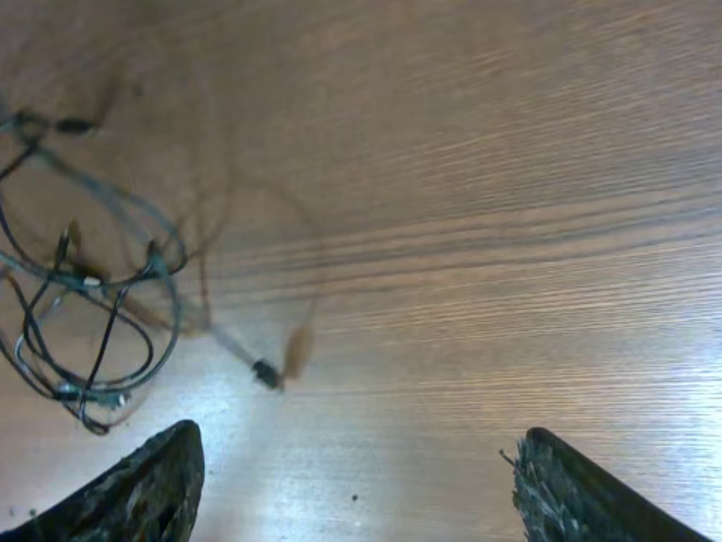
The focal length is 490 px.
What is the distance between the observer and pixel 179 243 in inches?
13.43

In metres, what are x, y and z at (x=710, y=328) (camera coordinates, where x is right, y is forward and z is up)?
(0.171, 0.234, -0.028)

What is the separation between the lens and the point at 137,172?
1.110 ft

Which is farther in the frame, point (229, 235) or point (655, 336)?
point (229, 235)

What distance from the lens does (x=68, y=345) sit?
0.417 metres

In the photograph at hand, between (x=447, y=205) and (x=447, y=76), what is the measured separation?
6.6 cm

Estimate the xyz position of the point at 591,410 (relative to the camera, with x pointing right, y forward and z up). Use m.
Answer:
(0.127, 0.267, -0.077)

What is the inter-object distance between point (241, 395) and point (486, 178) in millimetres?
233

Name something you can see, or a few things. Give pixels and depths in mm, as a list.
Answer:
- plug [266, 371]: 344 mm

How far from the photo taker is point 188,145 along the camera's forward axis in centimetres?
31.6

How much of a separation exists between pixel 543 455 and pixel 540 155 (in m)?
0.191

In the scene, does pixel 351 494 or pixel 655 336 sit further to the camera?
pixel 351 494

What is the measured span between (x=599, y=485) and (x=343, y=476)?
0.995 ft

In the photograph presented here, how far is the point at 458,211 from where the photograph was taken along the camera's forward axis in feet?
0.866

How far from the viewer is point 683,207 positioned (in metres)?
0.225

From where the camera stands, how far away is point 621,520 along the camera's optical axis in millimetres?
60

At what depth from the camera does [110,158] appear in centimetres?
34.3

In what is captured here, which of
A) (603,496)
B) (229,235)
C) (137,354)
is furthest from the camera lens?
(137,354)
